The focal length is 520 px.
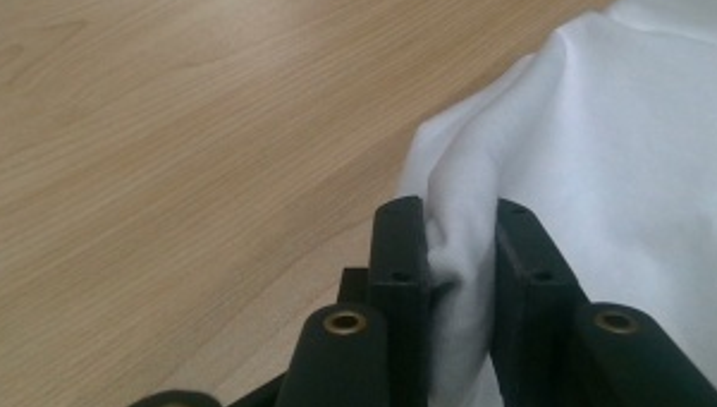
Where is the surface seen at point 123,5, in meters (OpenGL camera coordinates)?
(-0.101, 0.085, -0.232)

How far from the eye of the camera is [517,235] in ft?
0.288

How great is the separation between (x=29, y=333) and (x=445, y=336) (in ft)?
0.414

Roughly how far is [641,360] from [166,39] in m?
0.214

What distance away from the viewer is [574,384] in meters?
0.069

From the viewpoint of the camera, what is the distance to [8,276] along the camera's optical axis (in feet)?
0.532

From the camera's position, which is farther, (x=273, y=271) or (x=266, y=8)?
(x=266, y=8)

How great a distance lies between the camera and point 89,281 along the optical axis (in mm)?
161

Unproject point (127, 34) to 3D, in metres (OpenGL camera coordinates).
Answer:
(-0.094, 0.069, -0.222)

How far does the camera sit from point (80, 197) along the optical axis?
0.178 m

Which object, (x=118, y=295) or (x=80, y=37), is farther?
(x=80, y=37)

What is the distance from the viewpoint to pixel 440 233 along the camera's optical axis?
0.093 m

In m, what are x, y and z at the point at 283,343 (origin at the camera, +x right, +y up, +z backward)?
(-0.021, -0.040, -0.150)

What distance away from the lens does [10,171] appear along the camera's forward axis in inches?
7.22

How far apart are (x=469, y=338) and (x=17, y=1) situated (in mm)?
245

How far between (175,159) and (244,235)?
0.135 ft

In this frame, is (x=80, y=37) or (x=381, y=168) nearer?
(x=381, y=168)

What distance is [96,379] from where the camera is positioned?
14.5cm

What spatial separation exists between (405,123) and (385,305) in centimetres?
12.8

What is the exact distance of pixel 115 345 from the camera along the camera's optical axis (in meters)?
0.150

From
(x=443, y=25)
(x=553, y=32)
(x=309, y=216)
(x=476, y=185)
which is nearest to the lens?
(x=476, y=185)

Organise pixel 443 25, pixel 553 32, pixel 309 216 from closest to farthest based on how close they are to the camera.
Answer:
1. pixel 309 216
2. pixel 553 32
3. pixel 443 25

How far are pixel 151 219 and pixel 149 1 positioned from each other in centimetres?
11.3
